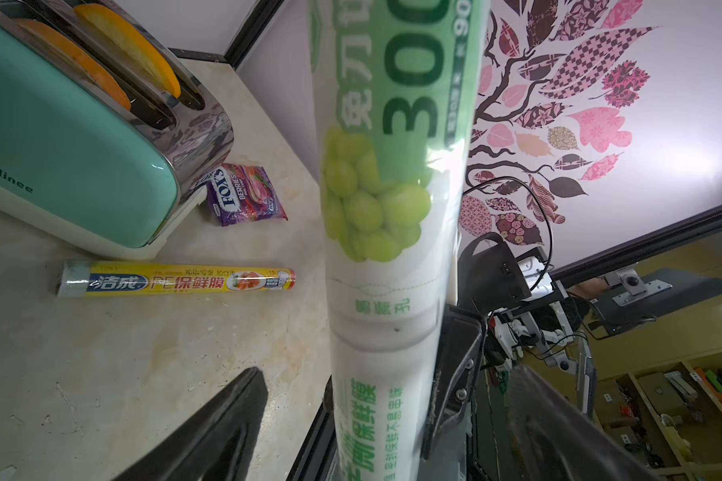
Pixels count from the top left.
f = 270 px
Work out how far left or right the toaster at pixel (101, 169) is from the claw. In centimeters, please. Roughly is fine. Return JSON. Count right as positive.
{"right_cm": -29}
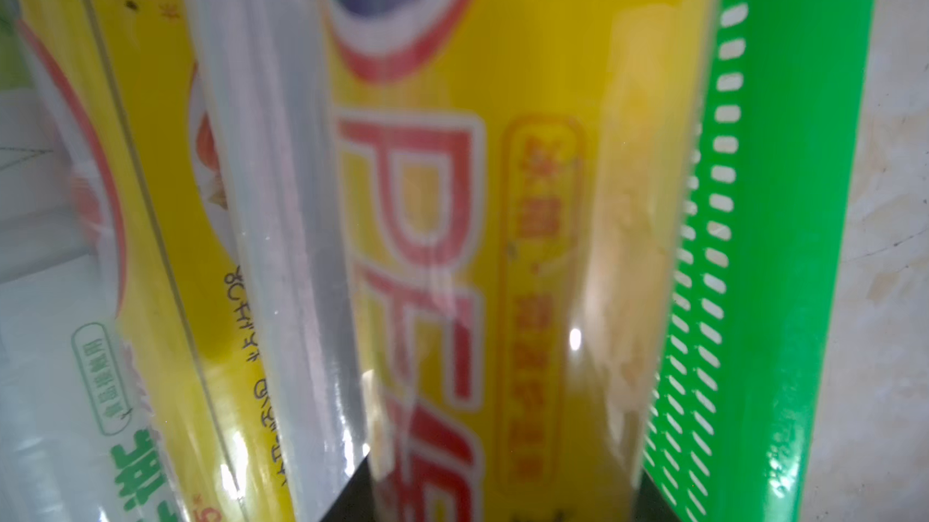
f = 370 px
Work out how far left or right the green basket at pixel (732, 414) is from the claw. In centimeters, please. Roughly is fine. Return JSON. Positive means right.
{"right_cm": 7}
